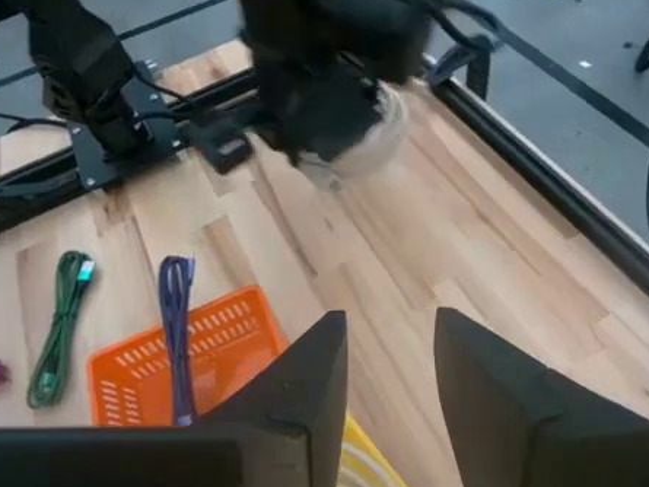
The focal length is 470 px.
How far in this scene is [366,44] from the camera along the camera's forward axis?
0.282 meters

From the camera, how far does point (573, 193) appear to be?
457 millimetres

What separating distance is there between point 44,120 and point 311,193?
0.424 metres

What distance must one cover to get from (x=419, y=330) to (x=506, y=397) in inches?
14.19

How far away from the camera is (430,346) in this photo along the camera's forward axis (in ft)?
1.340

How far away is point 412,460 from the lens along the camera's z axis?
360mm

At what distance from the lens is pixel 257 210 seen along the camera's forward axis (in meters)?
0.529

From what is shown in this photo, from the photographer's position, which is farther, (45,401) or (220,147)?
(45,401)

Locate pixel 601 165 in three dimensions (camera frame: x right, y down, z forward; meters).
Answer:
(0.917, -0.259, 1.516)

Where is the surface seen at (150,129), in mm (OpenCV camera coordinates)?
(-213, -141, 593)

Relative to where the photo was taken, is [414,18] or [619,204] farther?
[619,204]

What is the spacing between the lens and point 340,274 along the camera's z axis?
0.464 metres

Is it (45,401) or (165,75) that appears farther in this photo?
(165,75)

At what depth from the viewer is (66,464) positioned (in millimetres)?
36

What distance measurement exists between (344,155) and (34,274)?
0.386 meters

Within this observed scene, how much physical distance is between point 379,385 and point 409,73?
0.816 ft

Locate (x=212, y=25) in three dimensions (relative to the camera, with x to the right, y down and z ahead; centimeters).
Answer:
(-54.5, -106.2, 233.6)

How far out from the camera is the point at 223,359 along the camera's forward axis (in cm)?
43.0

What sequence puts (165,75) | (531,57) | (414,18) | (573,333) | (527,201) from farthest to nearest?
(531,57), (165,75), (527,201), (573,333), (414,18)

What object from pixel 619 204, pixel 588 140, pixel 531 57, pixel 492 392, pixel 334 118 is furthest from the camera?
pixel 531 57

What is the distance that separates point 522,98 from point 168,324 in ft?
5.685

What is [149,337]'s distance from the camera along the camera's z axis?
1.312 ft

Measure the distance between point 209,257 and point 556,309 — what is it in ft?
1.123
